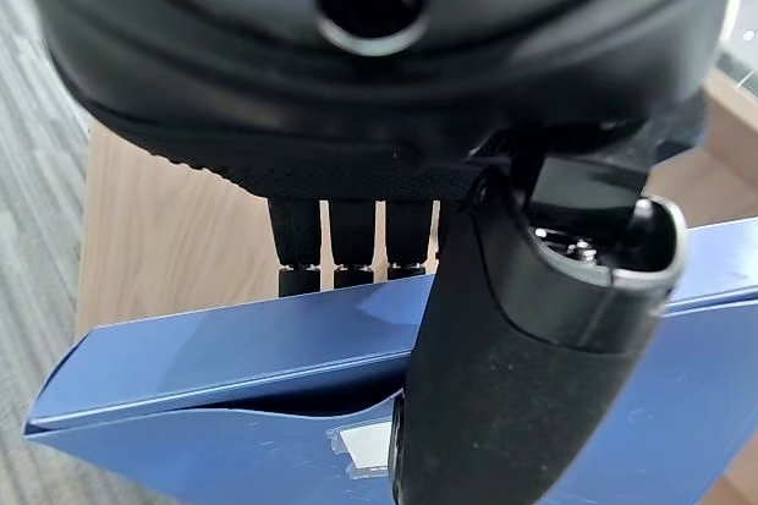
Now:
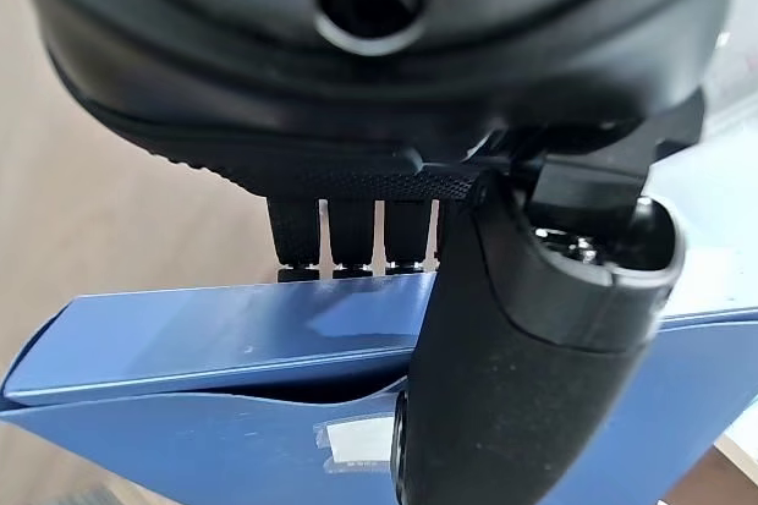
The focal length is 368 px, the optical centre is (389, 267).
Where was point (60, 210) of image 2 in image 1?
hidden
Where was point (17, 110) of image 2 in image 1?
out of view
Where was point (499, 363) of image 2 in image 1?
on the gripper
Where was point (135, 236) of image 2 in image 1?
hidden
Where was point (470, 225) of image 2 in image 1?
on the gripper
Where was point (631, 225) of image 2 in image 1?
on the gripper
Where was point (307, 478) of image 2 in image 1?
hidden
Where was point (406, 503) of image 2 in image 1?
on the gripper
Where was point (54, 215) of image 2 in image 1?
hidden
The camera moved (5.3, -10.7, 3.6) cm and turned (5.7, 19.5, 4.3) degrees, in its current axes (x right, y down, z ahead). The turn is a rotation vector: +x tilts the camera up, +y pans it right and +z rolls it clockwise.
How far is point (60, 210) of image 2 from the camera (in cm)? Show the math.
Same point in image 1: hidden, so can't triangulate
Depth ≈ 28.1 cm
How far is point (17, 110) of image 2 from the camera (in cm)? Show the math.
Same point in image 1: out of view, so can't triangulate
Depth ≈ 22.4 cm
